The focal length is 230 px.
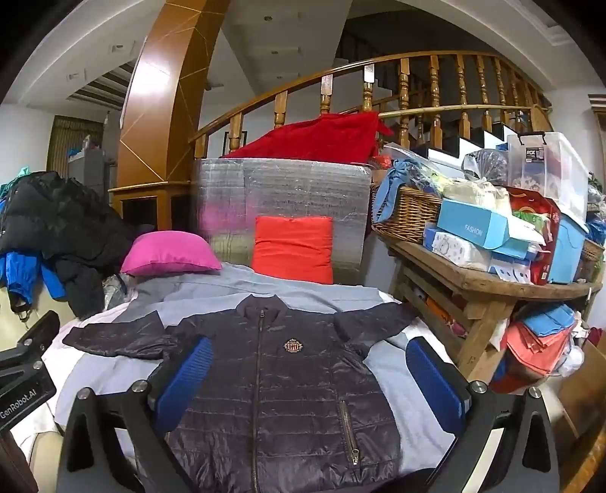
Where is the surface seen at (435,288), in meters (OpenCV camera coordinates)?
(0.609, 0.100, 0.983)

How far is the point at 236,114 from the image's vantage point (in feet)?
3.605

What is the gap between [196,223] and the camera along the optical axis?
4.087 ft

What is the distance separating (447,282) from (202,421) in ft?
2.339

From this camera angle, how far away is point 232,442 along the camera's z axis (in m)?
0.296

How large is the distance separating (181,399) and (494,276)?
78.7cm

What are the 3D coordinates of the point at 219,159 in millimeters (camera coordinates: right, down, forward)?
(-477, -582, 1110)

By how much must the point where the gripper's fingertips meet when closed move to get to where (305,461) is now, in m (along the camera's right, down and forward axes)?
(-0.004, 0.275, 0.150)

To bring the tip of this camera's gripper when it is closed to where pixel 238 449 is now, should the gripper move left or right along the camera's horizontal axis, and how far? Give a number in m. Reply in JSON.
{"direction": "left", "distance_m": 0.114}

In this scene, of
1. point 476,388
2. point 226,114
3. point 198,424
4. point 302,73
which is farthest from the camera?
point 302,73

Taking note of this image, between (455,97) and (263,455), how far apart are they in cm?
382.5

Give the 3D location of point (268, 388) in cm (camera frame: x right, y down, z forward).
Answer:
(-7.9, 24.6, 42.7)

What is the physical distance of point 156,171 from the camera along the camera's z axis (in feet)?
3.088

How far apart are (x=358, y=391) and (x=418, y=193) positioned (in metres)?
0.718

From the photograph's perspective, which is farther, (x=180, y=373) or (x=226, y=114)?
(x=226, y=114)

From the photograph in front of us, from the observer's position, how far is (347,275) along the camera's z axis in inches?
53.51

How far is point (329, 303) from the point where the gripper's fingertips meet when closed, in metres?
0.692

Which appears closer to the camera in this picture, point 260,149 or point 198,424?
point 198,424

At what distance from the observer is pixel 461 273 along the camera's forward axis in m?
0.524

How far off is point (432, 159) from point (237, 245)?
131.2 centimetres

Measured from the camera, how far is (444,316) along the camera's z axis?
0.992m

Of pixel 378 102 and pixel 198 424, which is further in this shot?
pixel 378 102

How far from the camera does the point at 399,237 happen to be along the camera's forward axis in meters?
0.897

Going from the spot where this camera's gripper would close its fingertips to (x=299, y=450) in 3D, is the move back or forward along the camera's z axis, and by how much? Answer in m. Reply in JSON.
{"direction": "forward", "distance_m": 0.169}

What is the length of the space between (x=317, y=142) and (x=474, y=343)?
118.9cm

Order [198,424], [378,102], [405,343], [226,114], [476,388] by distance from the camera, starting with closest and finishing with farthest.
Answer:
[476,388], [198,424], [405,343], [226,114], [378,102]

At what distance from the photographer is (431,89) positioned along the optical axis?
43.11 inches
